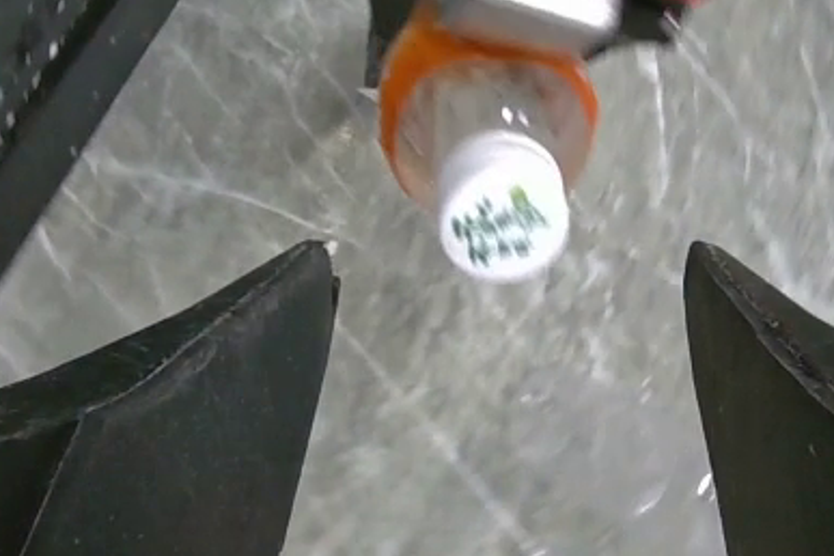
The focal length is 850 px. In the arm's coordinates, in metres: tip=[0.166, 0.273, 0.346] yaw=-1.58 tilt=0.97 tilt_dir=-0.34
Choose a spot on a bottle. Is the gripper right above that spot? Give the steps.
Bottle: at (488, 126)
Spot straight below the gripper: (427, 245)
Offset right in the picture ≈ 0.019 m
Offset up in the picture ≈ 0.028 m
Picture right, in the arm's axes = (cos(yaw), sin(yaw)) = (cos(-1.58), sin(-1.58)) = (-0.009, -1.000)
Picture up, in the arm's axes = (-sin(yaw), cos(yaw)) = (1.000, -0.009)
Move = offset right × picture right + offset up × picture up = 0.019 × (-0.009, -1.000) + 0.028 × (1.000, -0.009) = (0.028, -0.019) m
New position = tip + move = (0.166, 0.273) + (0.028, -0.019) = (0.194, 0.254) m
Length of the move = √(0.028² + (-0.019)²) = 0.034 m
Lined up (within 0.02 m)? 0.034 ≥ 0.02, so no
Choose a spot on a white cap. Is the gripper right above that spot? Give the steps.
White cap: at (503, 190)
Spot straight below the gripper: (427, 245)
Offset right in the picture ≈ 0.014 m
Offset up in the picture ≈ 0.012 m
Picture right, in the arm's axes = (cos(yaw), sin(yaw)) = (cos(-1.58), sin(-1.58)) = (-0.009, -1.000)
Picture up, in the arm's axes = (-sin(yaw), cos(yaw)) = (1.000, -0.009)
Move = offset right × picture right + offset up × picture up = 0.014 × (-0.009, -1.000) + 0.012 × (1.000, -0.009) = (0.012, -0.014) m
New position = tip + move = (0.166, 0.273) + (0.012, -0.014) = (0.178, 0.259) m
Length of the move = √(0.012² + (-0.014)²) = 0.018 m
Lined up (within 0.02 m)? 0.018 < 0.02, so yes
